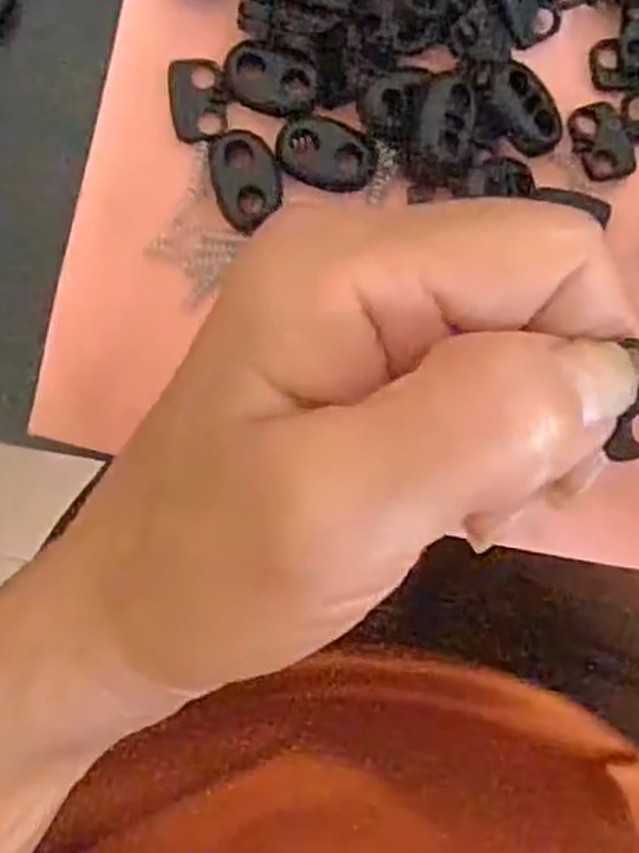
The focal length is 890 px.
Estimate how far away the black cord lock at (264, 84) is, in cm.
19.5
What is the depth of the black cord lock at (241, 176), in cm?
19.5
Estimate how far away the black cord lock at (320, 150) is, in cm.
19.8
